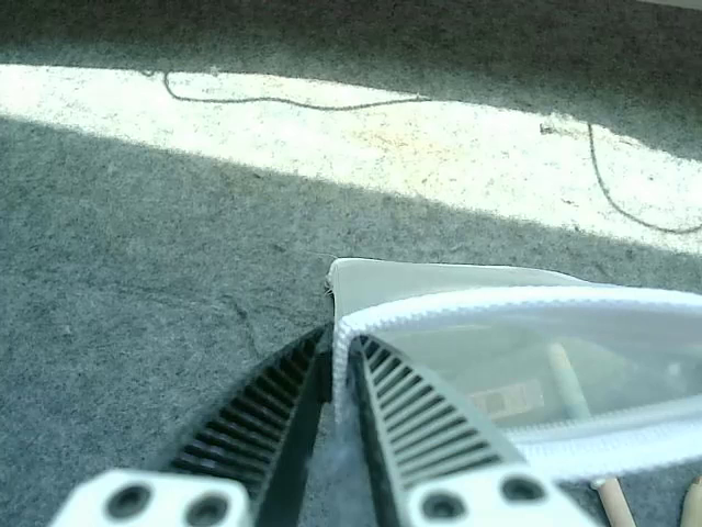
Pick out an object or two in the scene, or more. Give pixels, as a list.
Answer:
- pouch (525, 361)

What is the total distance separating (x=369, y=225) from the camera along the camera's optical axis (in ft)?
1.06

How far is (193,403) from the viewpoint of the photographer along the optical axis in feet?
0.94

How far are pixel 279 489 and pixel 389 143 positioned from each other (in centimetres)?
28.6

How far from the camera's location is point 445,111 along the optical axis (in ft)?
1.15

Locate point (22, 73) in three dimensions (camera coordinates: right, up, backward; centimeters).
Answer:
(-23.3, 13.4, -35.2)

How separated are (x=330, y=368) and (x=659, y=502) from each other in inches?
10.07

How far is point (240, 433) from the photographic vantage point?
9.2 cm

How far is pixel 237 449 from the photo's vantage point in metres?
0.09

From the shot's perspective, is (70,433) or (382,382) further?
(70,433)

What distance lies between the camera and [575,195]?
33.3 centimetres

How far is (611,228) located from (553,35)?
0.513ft

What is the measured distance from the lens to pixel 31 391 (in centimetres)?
28.6

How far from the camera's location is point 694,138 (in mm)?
349

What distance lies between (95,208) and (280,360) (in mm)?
258

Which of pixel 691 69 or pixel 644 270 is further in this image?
pixel 691 69

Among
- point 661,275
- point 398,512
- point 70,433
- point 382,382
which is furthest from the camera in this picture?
point 661,275

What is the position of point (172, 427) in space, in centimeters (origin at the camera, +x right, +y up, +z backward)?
(-10.1, -9.4, -28.2)
